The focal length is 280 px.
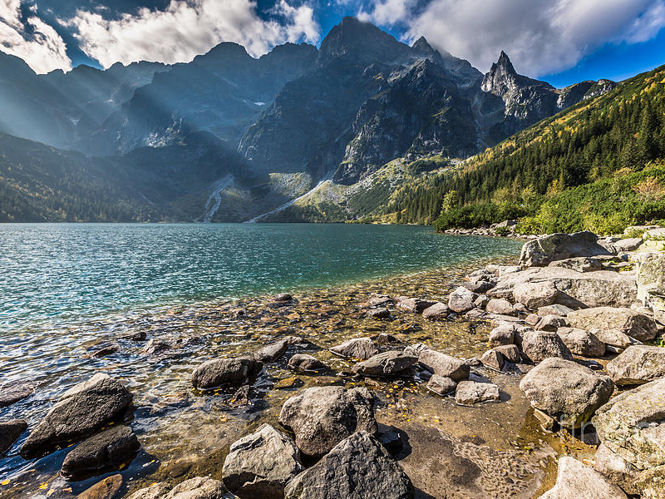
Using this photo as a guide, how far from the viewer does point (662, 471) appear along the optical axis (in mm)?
5033

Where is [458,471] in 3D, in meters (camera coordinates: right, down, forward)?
(2.94, 5.18, 6.44)

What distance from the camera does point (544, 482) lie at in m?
6.04

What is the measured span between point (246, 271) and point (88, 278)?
52.0ft

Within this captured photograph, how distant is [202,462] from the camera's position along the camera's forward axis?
6954mm

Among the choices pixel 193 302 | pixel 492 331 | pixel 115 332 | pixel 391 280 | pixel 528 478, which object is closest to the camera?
pixel 528 478

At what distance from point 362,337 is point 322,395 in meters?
6.75

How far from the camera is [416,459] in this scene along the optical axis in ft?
22.6

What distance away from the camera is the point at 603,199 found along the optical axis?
6359 cm

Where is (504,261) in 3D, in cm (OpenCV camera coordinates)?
(2437, 179, 3921)

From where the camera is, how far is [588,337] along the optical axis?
1182cm

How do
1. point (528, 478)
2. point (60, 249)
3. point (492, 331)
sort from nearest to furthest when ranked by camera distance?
point (528, 478), point (492, 331), point (60, 249)

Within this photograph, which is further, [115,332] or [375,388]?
[115,332]

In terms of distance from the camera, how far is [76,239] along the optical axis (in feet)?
256

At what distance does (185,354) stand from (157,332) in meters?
4.22

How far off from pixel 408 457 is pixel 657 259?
597 inches

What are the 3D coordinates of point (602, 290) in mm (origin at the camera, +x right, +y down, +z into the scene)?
(16245, 2508, 16549)

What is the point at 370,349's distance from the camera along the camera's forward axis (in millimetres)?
12401

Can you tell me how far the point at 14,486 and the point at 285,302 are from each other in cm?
1564

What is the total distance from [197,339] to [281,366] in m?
5.58

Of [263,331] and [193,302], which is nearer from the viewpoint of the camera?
[263,331]

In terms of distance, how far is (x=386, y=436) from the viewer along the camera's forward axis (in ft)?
24.0

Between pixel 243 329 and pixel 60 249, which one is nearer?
pixel 243 329
